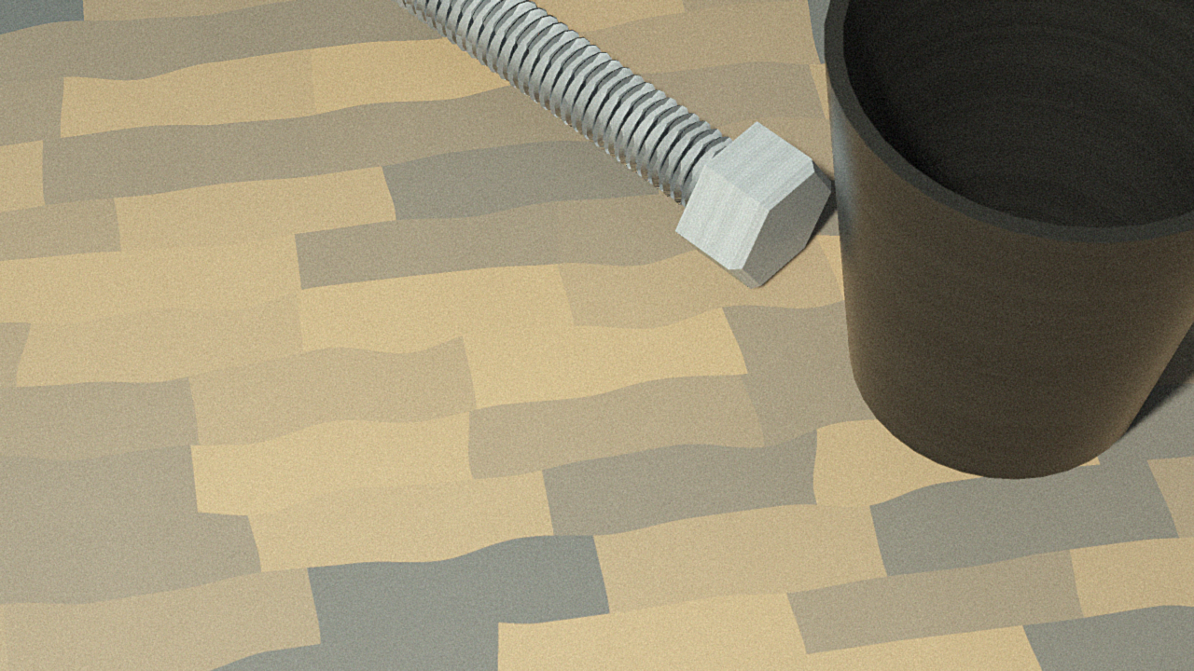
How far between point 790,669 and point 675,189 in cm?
9.6

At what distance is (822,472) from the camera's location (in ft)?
1.50

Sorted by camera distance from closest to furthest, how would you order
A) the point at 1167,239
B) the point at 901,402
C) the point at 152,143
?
1. the point at 1167,239
2. the point at 901,402
3. the point at 152,143

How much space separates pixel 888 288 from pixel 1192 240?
0.05 metres

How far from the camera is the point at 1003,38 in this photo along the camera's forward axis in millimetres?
451

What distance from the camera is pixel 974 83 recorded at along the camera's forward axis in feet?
1.50

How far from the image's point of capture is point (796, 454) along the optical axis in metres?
0.46

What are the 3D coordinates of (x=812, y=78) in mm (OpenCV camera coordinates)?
(43, -51, 514)

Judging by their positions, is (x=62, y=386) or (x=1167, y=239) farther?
(x=62, y=386)

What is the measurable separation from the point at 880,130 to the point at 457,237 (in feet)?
0.28

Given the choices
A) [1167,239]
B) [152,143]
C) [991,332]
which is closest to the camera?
[1167,239]

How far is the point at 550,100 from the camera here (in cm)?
49.1

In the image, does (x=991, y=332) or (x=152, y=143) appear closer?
(x=991, y=332)

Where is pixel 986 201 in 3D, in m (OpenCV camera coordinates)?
(0.072, -0.025, 0.478)

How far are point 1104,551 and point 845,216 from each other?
0.252 feet

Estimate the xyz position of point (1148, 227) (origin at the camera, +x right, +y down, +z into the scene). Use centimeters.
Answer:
(8.2, -1.6, 38.7)

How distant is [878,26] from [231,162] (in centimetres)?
13.6

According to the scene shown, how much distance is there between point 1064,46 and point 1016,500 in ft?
0.26

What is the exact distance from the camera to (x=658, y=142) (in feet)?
1.57

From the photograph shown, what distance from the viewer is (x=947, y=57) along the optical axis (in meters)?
0.45

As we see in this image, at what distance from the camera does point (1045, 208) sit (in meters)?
0.48

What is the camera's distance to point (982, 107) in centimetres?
46.2

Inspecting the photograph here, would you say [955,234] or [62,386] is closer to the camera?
[955,234]
